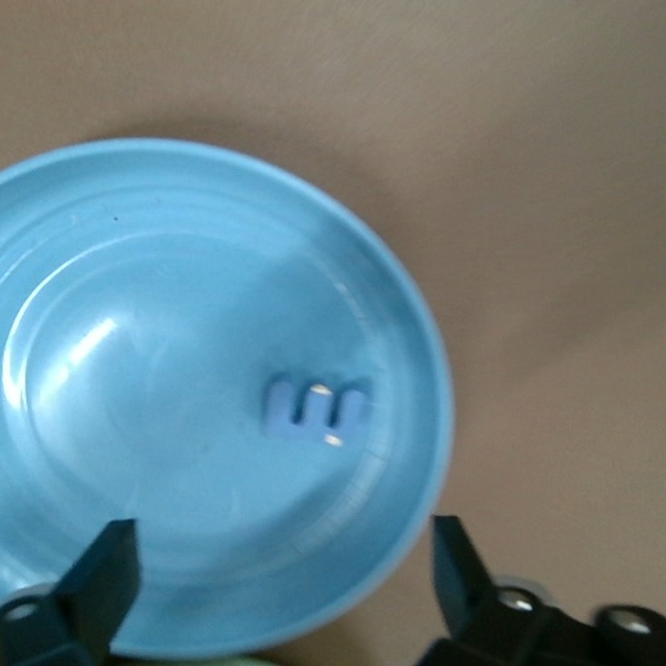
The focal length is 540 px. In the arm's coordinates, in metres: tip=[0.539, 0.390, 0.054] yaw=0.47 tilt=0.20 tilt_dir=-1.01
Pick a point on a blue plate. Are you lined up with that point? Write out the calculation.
Blue plate: at (90, 329)
Going straight down, the gripper lands at: (289, 446)
Offset right in the image: about -0.072 m
Offset up in the image: about 0.050 m
Image right, in the arm's axes = (cos(yaw), sin(yaw)) = (cos(0.47), sin(0.47)) = (0.892, 0.453)
Image up, in the arm's axes = (-sin(yaw), cos(yaw)) = (-0.453, 0.892)
Move = offset right * image right + offset up * image up = -0.072 * (0.892, 0.453) + 0.050 * (-0.453, 0.892) = (-0.087, 0.012) m
Goal = tip + move = (0.539, 0.390) + (-0.087, 0.012) = (0.452, 0.402) m
Length of the move = sqrt((-0.087)^2 + 0.012^2) = 0.088 m
Lined up (within 0.02 m)? 0.088 >= 0.02, so no
